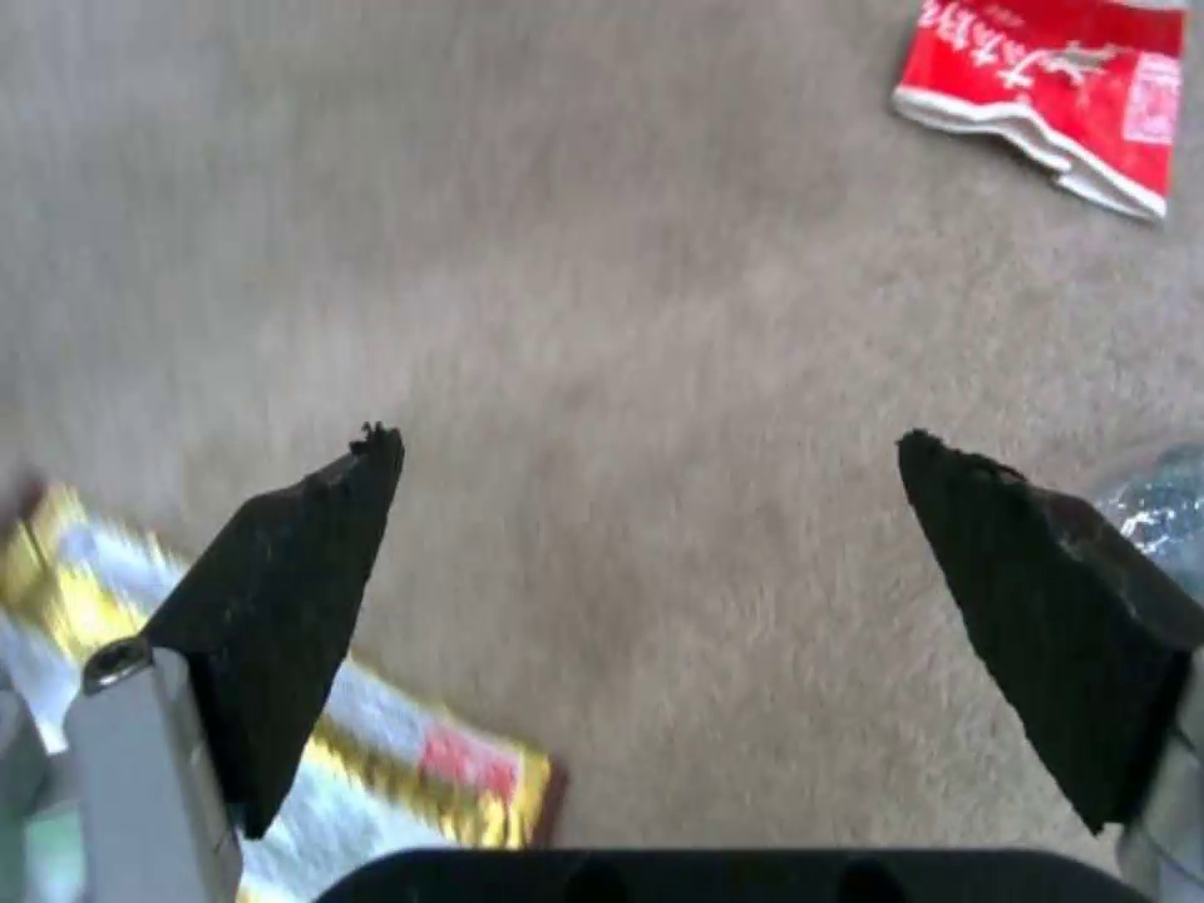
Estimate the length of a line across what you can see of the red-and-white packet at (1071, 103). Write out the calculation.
Physical span ≈ 16.8 cm
Opposite edges: (892, 92), (1178, 111)
Span in pixels = √((1178 − 892)² + (111 − 92)²) = 287 px
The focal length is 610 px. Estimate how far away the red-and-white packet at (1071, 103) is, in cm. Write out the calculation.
Depth = focal length × physical span ÷ span in pixels = 610 × 16.8 ÷ 287 = 35.7 cm
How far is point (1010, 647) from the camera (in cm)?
9.3
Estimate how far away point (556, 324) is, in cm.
26.9
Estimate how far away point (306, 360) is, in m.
0.246
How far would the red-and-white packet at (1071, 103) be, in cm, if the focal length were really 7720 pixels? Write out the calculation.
Depth = focal length × physical span ÷ span in pixels = 7720 × 16.8 ÷ 287 = 451.9 cm
